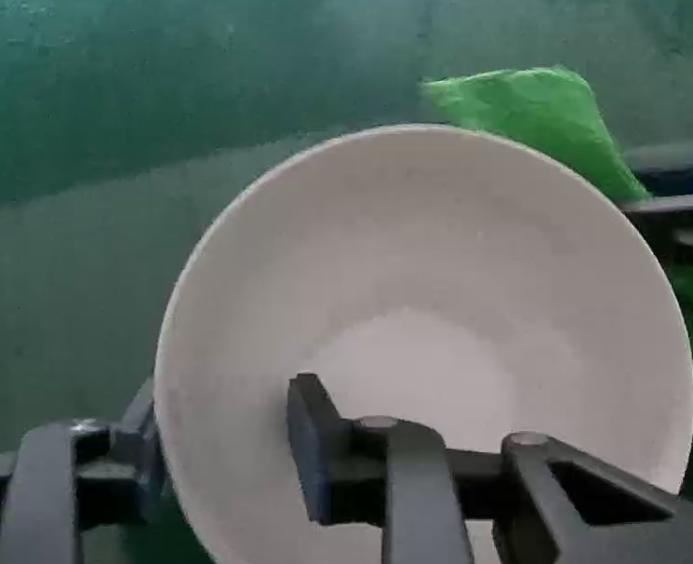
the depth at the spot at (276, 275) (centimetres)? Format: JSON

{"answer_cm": 13.9}

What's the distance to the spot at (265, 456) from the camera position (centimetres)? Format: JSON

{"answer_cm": 13.0}

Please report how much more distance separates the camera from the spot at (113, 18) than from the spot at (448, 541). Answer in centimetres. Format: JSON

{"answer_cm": 15.5}

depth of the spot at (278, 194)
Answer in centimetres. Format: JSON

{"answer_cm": 13.5}

